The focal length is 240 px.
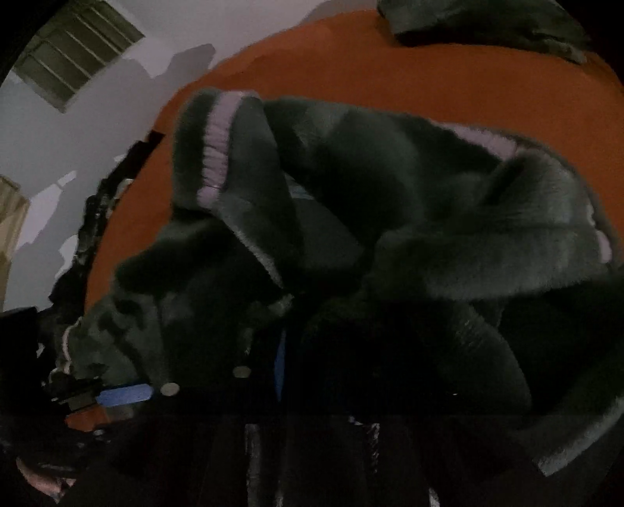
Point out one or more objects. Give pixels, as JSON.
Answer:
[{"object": "orange cover", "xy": [351, 78]}, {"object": "pale wall", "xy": [78, 136]}]

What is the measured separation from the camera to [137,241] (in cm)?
31.3
